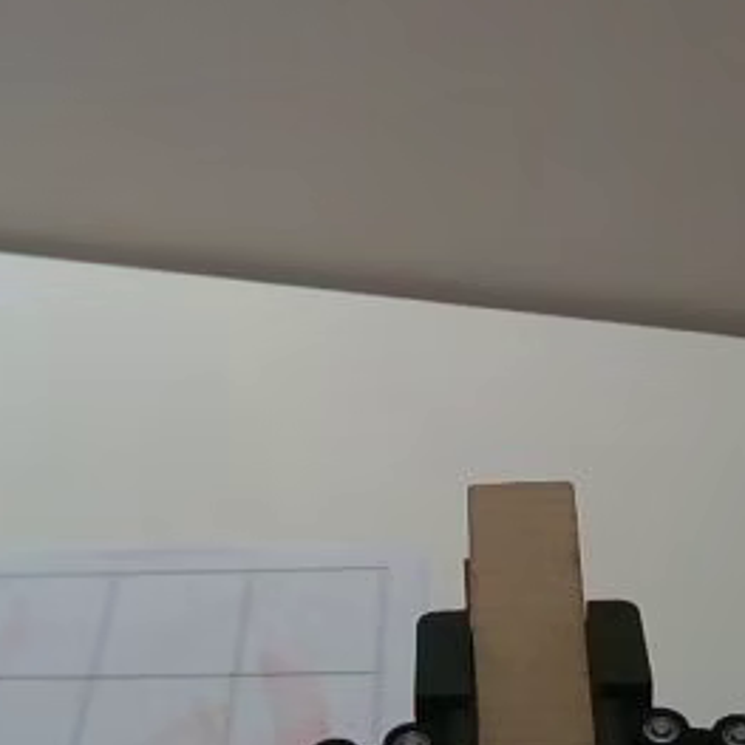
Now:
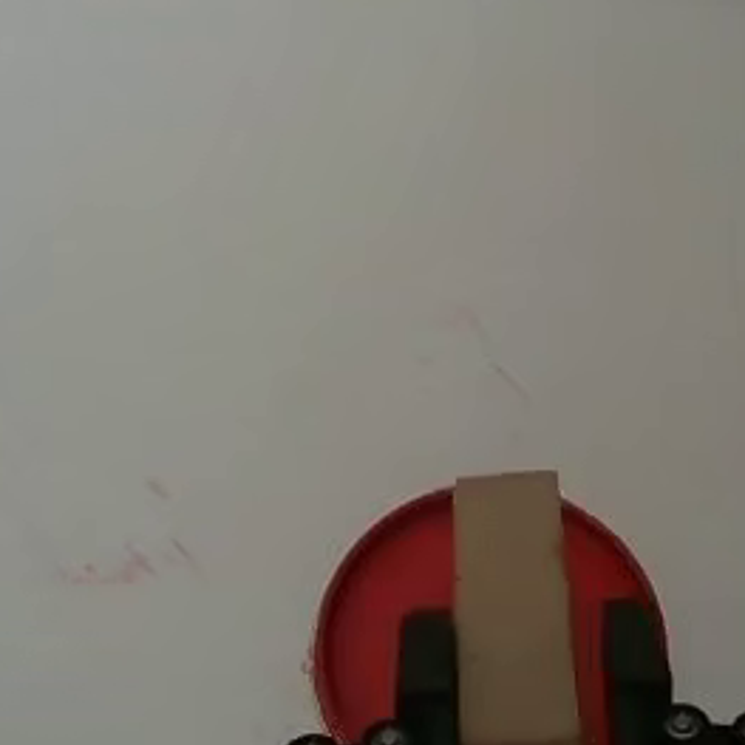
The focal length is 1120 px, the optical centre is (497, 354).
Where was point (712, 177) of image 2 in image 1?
out of view
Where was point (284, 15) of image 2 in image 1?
[668, 388]
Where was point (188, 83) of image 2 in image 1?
[596, 442]
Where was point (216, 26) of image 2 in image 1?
[615, 395]
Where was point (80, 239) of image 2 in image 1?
hidden
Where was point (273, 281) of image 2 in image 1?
[671, 616]
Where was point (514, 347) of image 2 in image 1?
out of view
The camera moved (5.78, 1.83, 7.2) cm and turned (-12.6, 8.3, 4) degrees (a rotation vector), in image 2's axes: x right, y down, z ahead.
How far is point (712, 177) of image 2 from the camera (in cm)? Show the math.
Match in image 1: out of view, so can't triangulate
Estimated depth ≈ 28.7 cm
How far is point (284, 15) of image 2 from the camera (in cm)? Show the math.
Match in image 1: (668, 388)
Lens distortion: small
Without the rotation = (668, 388) rotated by (12.6, -8.3, -4) degrees = (499, 133)
Disparity in x = 499 - 284 = 215 px
Pixels from centre = 499 - 497 = 2 px
Depth = (focal length * move right - pixels from centre * move ahead) / disparity = (1120 * 5.78 - 2 * 7.2) / 215 = (6473.6 - 14.4) / 215 = 6459.2 / 215 = 30.0 cm
